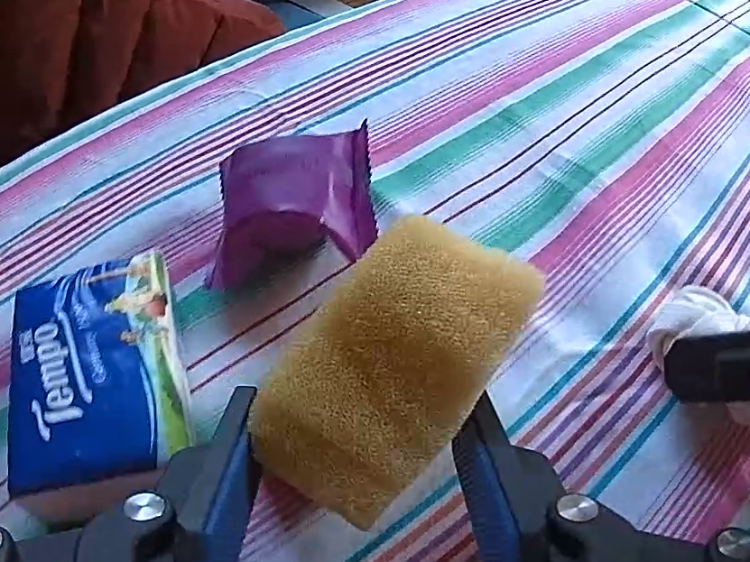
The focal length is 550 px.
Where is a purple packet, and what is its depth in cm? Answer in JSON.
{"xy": [288, 191], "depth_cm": 16.7}
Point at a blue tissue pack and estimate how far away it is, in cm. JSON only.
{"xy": [97, 374], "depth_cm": 13.3}
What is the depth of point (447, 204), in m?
0.20
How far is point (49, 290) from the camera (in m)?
0.15
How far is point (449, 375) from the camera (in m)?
0.10
